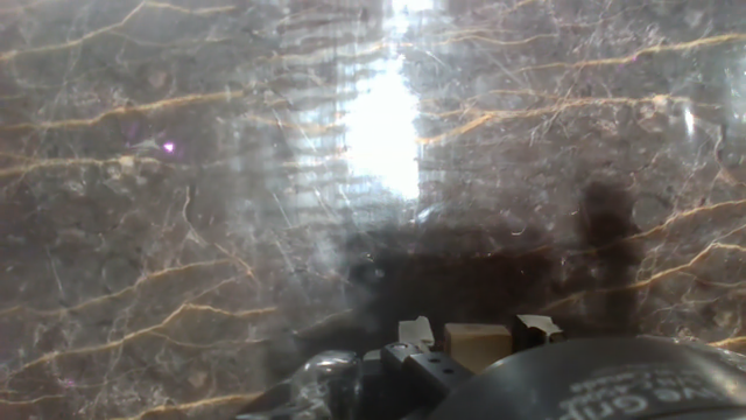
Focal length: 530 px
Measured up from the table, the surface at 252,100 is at 0.0 cm.
